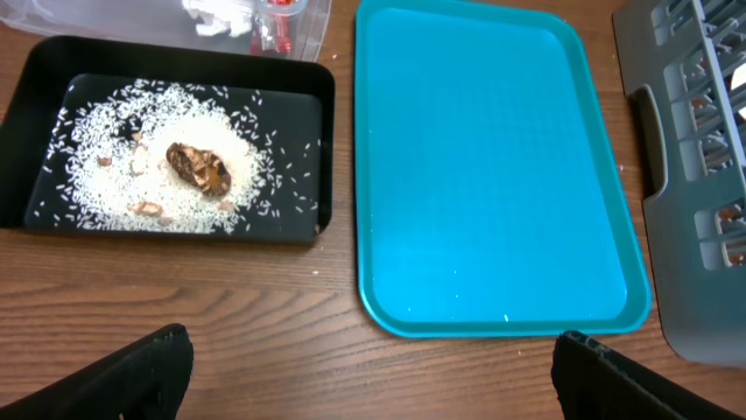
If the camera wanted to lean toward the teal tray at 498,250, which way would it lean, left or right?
Right
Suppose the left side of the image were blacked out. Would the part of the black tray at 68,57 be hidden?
Yes
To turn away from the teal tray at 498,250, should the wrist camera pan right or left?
Left
